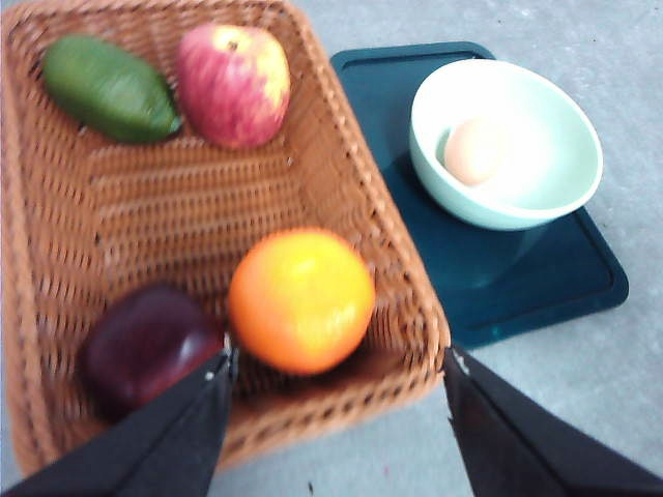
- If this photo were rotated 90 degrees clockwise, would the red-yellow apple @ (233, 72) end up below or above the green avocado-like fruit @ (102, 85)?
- below
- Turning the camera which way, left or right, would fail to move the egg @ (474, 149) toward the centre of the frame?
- left
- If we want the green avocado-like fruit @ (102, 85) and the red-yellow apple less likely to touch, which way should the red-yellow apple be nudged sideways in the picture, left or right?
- right
